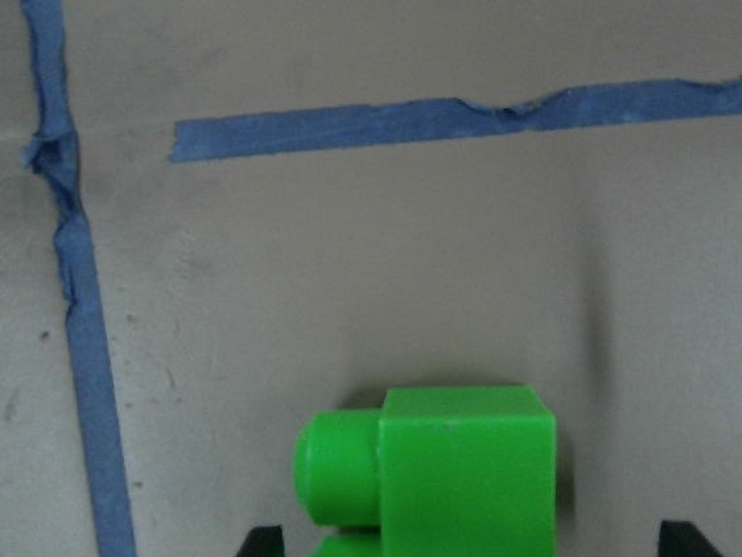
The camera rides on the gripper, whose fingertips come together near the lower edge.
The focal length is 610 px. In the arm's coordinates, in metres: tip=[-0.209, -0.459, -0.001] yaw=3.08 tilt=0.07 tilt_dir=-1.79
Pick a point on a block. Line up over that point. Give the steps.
Block: pixel (460, 508)
Spot straight below the gripper: (467, 537)
Gap right in the image ≈ -0.004 m
Gap up in the image ≈ 0.018 m
Image right, in the arm's axes = (cos(yaw), sin(yaw)) = (cos(3.08), sin(3.08)) = (-0.998, 0.062)
Image up, in the arm's axes = (-sin(yaw), cos(yaw)) = (-0.062, -0.998)
Move = gap right × image right + gap up × image up = -0.004 × (-0.998, 0.062) + 0.018 × (-0.062, -0.998) = (0.003, -0.018) m
Target = tip + move = (-0.209, -0.459) + (0.003, -0.018) = (-0.206, -0.477) m
Distance to move = √(0.003² + (-0.018)²) = 0.018 m
Lined up before moving (within 0.02 m)? 0.018 < 0.02, so yes
